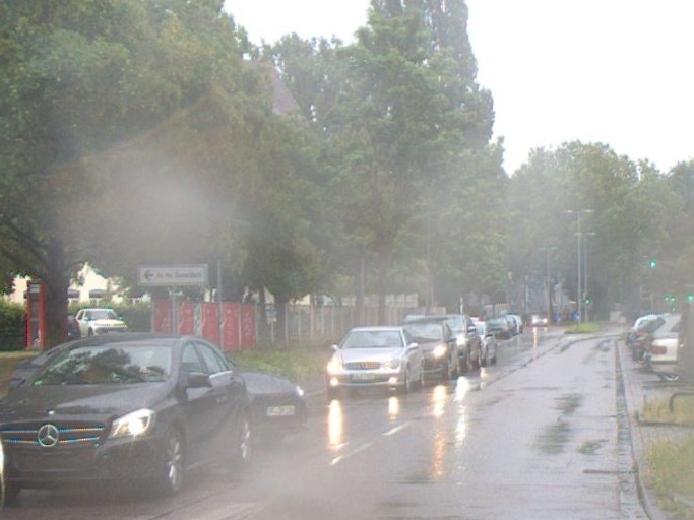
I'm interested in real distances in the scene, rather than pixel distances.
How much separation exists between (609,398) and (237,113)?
39.6ft

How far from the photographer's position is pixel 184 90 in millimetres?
36642

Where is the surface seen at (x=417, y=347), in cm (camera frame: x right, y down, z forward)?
(152, 183, 3556)

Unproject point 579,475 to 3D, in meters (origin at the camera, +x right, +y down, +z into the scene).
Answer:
(2.41, 2.13, 16.84)

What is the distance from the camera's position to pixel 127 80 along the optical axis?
3214 cm

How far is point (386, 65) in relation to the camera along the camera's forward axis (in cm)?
5416

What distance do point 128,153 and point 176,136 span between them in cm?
141

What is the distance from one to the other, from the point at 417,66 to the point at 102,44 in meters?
25.2

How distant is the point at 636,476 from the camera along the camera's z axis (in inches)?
676

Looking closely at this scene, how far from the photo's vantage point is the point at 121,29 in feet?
114

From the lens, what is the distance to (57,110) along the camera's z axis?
32.5 metres

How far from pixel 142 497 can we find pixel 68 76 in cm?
1805

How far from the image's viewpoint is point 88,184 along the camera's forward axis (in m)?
32.7

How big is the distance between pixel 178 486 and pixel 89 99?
58.6ft

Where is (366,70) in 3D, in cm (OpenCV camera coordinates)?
(66, -597, 5451)

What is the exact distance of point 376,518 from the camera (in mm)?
13039

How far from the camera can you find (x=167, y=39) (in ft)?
140
